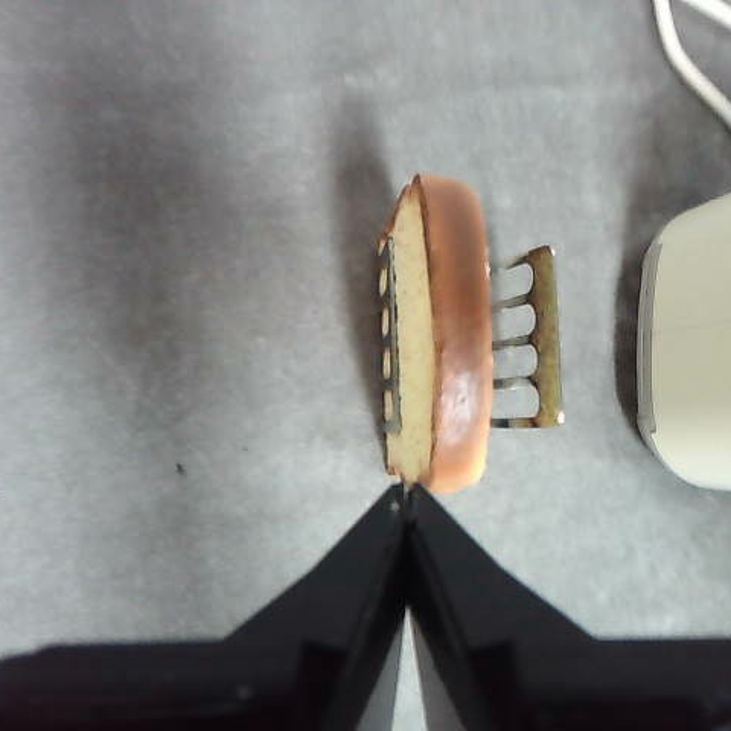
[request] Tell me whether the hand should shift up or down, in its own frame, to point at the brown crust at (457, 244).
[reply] up
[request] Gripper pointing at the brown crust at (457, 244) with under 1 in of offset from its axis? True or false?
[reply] False
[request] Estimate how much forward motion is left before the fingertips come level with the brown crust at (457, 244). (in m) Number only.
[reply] 0.096
